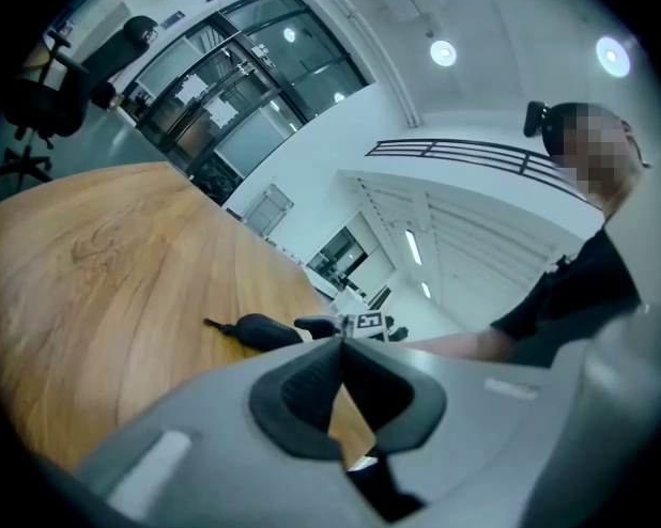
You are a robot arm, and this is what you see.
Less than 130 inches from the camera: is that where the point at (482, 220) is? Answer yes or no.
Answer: yes
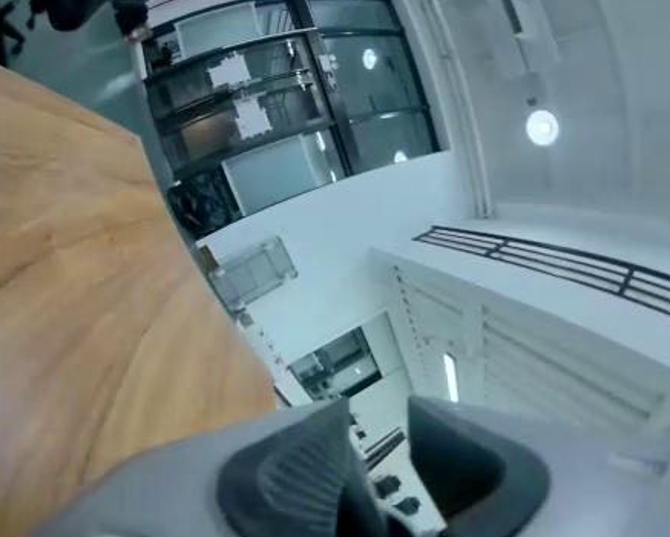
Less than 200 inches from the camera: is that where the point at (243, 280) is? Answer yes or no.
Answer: yes
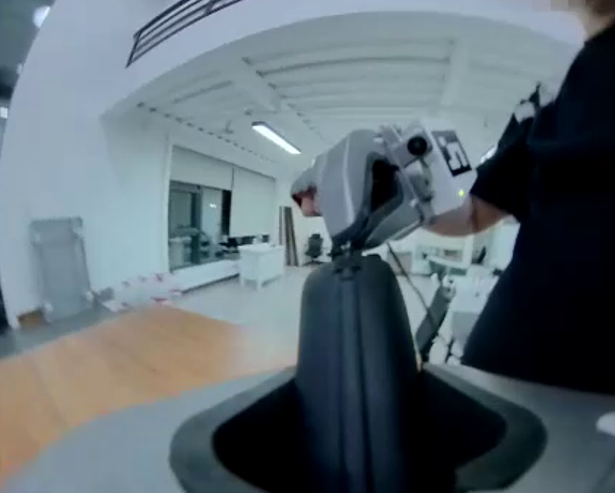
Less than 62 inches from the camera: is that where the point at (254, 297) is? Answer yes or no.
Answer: no
